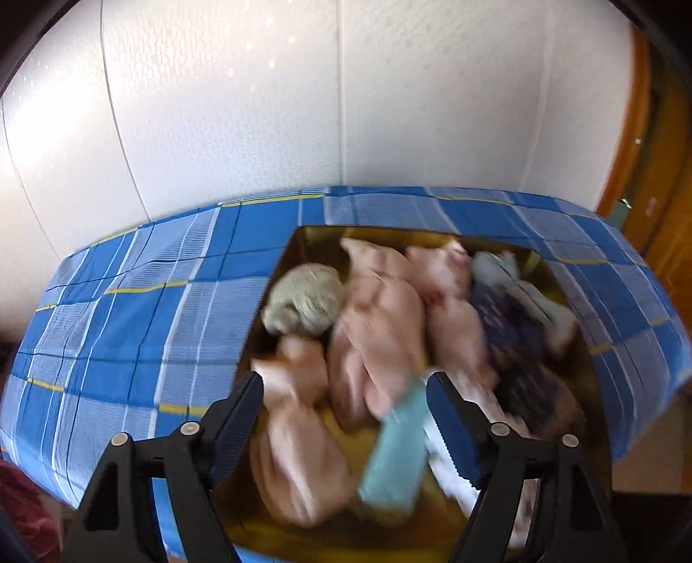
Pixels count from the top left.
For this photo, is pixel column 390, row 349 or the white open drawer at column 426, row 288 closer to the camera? not visible
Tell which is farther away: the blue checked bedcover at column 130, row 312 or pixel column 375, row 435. the blue checked bedcover at column 130, row 312
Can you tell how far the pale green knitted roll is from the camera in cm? about 18.8 centimeters
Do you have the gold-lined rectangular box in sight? yes
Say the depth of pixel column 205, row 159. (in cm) about 35.4 centimeters
